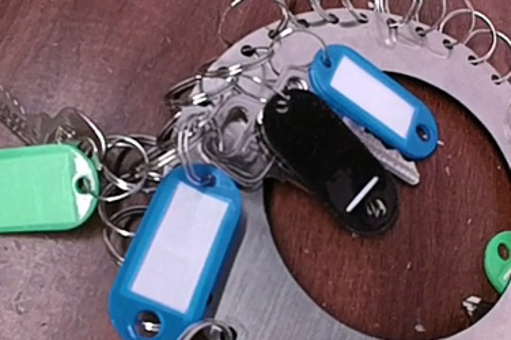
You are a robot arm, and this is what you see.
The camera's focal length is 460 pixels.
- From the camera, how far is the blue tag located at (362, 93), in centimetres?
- That's 13.5 centimetres.
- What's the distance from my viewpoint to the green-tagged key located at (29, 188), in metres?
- 0.105 metres or so.
